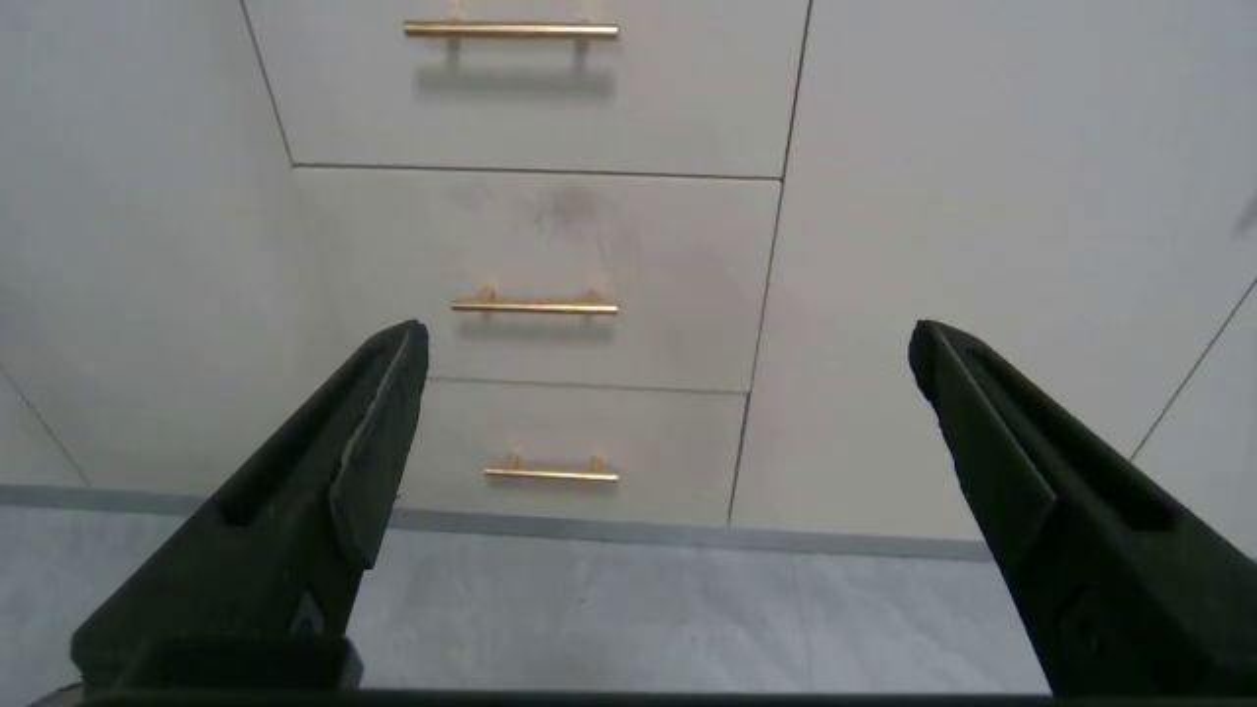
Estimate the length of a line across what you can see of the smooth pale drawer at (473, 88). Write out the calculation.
True span: about 40.4 cm
Edge pixels: (272, 88), (794, 88)
Span in pixels = 794 - 272 = 522 px
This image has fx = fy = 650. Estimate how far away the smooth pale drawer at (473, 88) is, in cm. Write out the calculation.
Distance from the camera = focal length * true span / span in pixels = 650 * 40.4 / 522 = 50.3 cm
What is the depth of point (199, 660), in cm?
6.1
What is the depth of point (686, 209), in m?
0.543
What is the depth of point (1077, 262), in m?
0.553
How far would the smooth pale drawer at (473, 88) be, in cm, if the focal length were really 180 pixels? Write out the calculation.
Distance from the camera = focal length * true span / span in pixels = 180 * 40.4 / 522 = 13.9 cm
